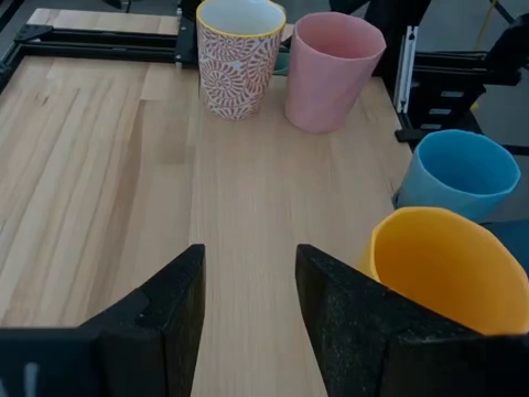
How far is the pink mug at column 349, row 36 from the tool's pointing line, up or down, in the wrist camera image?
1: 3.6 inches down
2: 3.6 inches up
2
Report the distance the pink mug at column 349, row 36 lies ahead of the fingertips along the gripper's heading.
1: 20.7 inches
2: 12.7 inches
2
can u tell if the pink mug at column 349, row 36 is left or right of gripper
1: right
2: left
1
